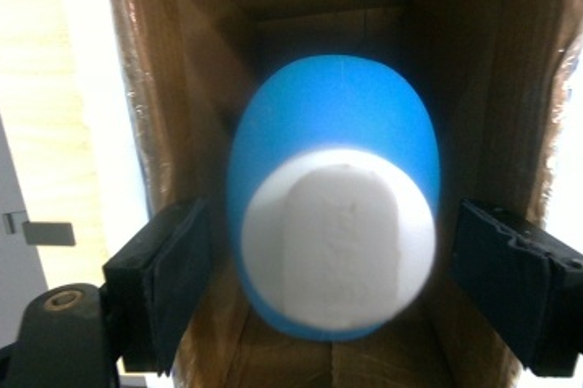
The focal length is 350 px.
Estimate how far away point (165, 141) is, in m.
0.093
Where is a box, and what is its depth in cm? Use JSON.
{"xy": [478, 52], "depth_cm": 11.2}
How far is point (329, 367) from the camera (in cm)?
14.0
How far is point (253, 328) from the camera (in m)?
0.167
